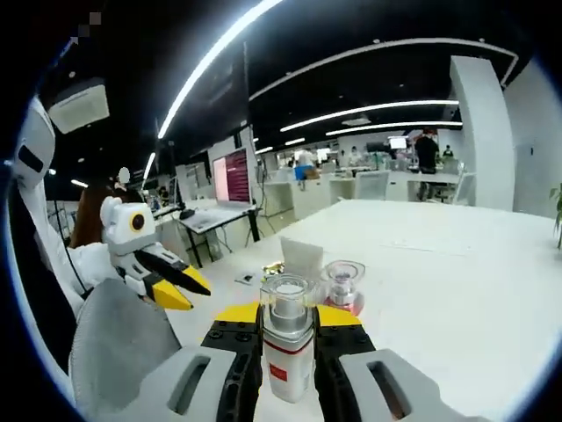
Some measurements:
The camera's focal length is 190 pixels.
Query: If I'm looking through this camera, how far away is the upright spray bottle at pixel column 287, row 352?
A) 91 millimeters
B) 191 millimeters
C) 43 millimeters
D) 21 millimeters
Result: A)
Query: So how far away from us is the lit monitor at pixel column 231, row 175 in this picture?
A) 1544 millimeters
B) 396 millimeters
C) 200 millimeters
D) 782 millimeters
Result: D)
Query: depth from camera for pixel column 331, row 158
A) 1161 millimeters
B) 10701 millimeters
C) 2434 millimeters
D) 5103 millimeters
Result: D)
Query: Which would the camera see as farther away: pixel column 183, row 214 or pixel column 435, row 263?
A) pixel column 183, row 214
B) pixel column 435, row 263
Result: A)
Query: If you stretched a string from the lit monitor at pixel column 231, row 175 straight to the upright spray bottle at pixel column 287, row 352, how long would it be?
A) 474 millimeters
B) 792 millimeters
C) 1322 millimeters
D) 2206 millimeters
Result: B)
